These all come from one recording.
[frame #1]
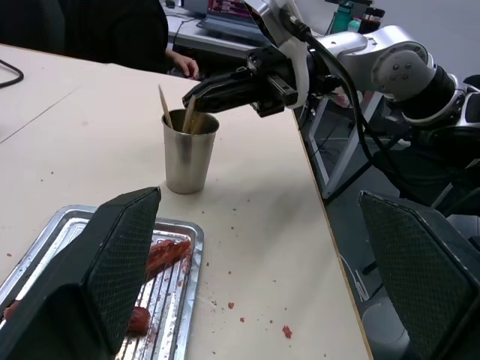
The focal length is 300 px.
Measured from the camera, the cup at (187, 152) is 12.2 in away.
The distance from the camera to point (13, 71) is 20.4 in.
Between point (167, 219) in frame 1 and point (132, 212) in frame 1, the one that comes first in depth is point (132, 212) in frame 1.
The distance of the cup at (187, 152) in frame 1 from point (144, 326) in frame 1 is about 6.6 in.
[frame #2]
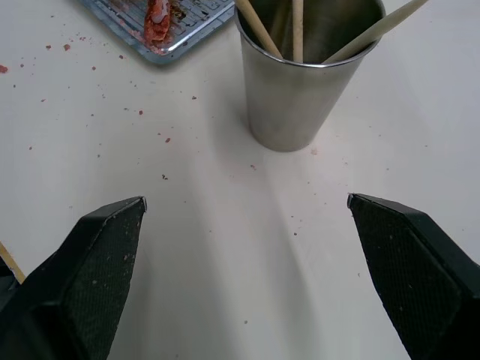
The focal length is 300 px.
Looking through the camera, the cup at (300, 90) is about 5.7 in away.
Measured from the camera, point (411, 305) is 2.7 in away.
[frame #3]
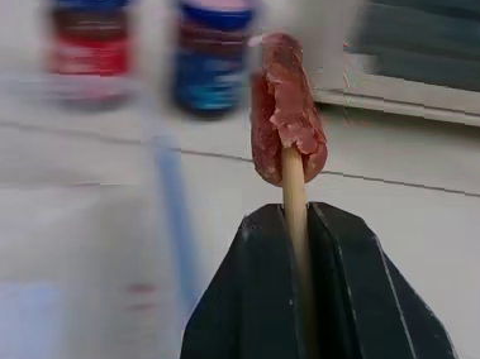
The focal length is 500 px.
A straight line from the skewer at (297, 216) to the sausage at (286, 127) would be 1.2 in long.
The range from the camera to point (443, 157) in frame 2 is 7.9 in.
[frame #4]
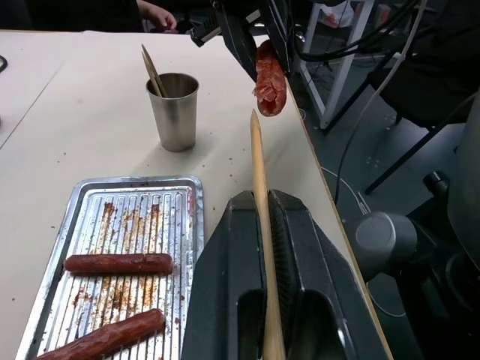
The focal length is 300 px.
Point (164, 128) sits 14.1 in from the camera.
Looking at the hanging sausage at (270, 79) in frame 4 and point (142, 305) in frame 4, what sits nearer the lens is the hanging sausage at (270, 79) in frame 4.
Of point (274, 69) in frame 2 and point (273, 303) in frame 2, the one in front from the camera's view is point (274, 69) in frame 2.
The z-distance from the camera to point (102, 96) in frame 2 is 9.0 in.
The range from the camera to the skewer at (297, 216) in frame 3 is 3.6 in.
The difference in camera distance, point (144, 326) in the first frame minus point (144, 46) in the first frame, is -26.1 in.
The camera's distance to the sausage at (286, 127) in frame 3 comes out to 4.5 in.
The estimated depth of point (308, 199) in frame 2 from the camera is 7.6 in.
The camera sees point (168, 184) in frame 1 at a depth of 13.5 in.
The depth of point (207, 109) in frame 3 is 13.5 in.
